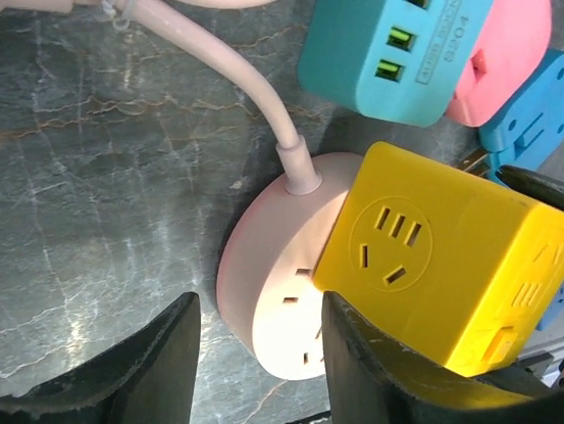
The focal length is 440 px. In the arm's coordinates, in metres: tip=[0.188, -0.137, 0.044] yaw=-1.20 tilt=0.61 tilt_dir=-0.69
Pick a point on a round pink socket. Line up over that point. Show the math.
Round pink socket: pixel (268, 296)
Where the gripper would land: (222, 261)
Error right in the image ≈ 0.007 m
Error up in the image ≈ -0.006 m
Image right, in the arm's axes = (cos(yaw), sin(yaw)) = (cos(-1.20), sin(-1.20)) = (0.362, -0.932)
Image up, in the arm's axes = (-sin(yaw), cos(yaw)) = (0.932, 0.362)
Move = error right * image right + error up * image up = 0.007 * (0.362, -0.932) + (-0.006) * (0.932, 0.362) = (-0.003, -0.009) m
New position = tip + move = (0.188, -0.137) + (-0.003, -0.009) = (0.185, -0.146) m
Length of the move = sqrt((-0.003)^2 + (-0.009)^2) = 0.009 m
Lined up before moving (within 0.02 m)? 0.009 < 0.02, so yes
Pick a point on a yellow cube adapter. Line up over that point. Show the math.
Yellow cube adapter: pixel (448, 257)
Where the gripper would land: (222, 261)
Error right in the image ≈ 0.042 m
Error up in the image ≈ 0.025 m
Image right, in the arm's axes = (cos(yaw), sin(yaw)) = (cos(-1.20), sin(-1.20)) = (0.362, -0.932)
Image up, in the arm's axes = (-sin(yaw), cos(yaw)) = (0.932, 0.362)
Move = error right * image right + error up * image up = 0.042 * (0.362, -0.932) + 0.025 * (0.932, 0.362) = (0.039, -0.030) m
New position = tip + move = (0.188, -0.137) + (0.039, -0.030) = (0.227, -0.167) m
Length of the move = sqrt(0.039^2 + (-0.030)^2) = 0.049 m
Lined up before moving (within 0.02 m)? 0.049 >= 0.02, so no
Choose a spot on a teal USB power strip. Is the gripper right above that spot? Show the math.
Teal USB power strip: pixel (386, 56)
Where the gripper would land: (222, 261)
Error right in the image ≈ 0.049 m
Error up in the image ≈ 0.072 m
Image right, in the arm's axes = (cos(yaw), sin(yaw)) = (cos(-1.20), sin(-1.20)) = (0.362, -0.932)
Image up, in the arm's axes = (-sin(yaw), cos(yaw)) = (0.932, 0.362)
Move = error right * image right + error up * image up = 0.049 * (0.362, -0.932) + 0.072 * (0.932, 0.362) = (0.085, -0.020) m
New position = tip + move = (0.188, -0.137) + (0.085, -0.020) = (0.273, -0.157) m
Length of the move = sqrt(0.085^2 + (-0.020)^2) = 0.087 m
Lined up (within 0.02 m)? 0.087 >= 0.02, so no
